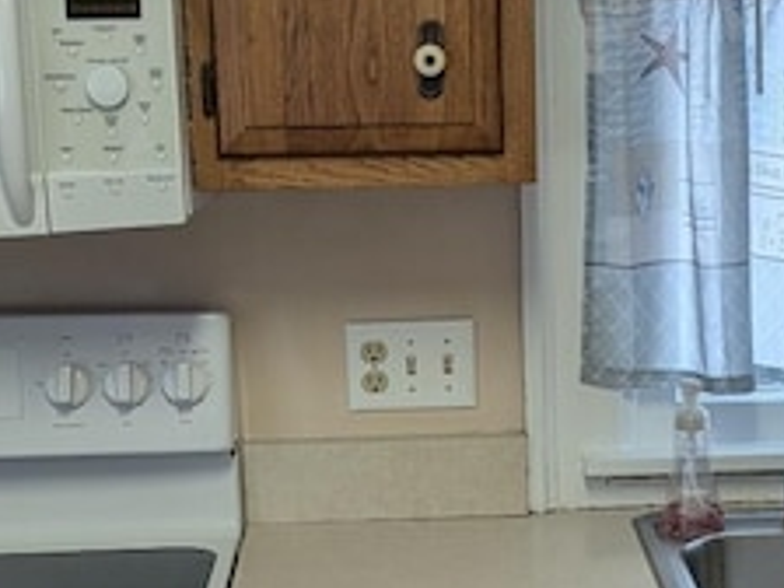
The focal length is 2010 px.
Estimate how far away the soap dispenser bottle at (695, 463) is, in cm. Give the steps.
Edge pixels: (694, 382), (692, 540)
Actual size ≈ 18.6 cm
Apparent size = √((694 - 692)² + (540 - 382)²) = 158 px
Depth = focal length × actual size / apparent size = 2010 × 18.6 / 158 = 236.6 cm
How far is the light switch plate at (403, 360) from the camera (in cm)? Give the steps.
Edge pixels: (345, 365), (477, 365)
Actual size ≈ 15.9 cm
Apparent size = 477 - 345 = 132 px
Depth = focal length × actual size / apparent size = 2010 × 15.9 / 132 = 242.1 cm
